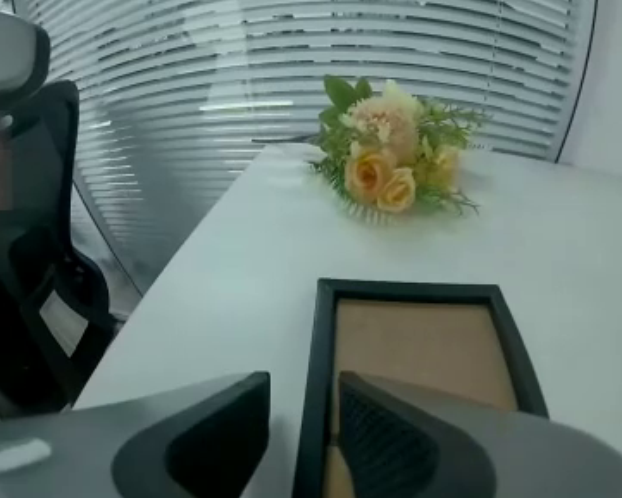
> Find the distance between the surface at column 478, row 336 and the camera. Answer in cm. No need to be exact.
Its depth is about 14cm.
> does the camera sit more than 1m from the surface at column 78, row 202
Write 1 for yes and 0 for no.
0
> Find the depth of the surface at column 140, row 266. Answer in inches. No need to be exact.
It's 30in away.
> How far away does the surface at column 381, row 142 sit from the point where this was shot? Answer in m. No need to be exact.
Looks like 0.20m.
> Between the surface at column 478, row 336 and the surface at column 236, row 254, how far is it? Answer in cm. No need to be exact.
I get 18cm.
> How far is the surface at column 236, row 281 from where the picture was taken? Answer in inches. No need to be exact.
It's 7in away.
